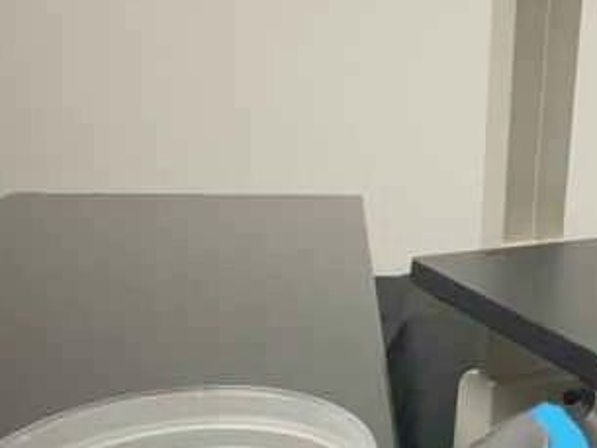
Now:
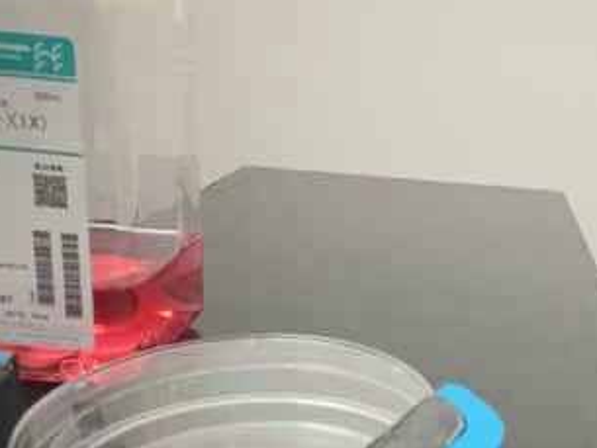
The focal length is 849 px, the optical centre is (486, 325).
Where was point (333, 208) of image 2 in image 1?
[94, 228]
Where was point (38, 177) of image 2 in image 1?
out of view
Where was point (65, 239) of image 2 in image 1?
out of view
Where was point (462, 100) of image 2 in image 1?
[266, 105]
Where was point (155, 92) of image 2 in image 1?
out of view
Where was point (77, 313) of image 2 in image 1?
out of view
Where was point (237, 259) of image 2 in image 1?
out of view
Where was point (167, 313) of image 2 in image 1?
out of view
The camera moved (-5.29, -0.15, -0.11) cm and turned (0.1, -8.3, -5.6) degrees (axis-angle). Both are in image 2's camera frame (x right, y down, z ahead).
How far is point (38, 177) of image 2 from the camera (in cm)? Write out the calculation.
Match in image 1: out of view, so can't triangulate
Depth by eye ≈ 24.2 cm
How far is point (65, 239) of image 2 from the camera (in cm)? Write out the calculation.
Match in image 1: out of view, so can't triangulate
Depth by eye ≈ 24.9 cm
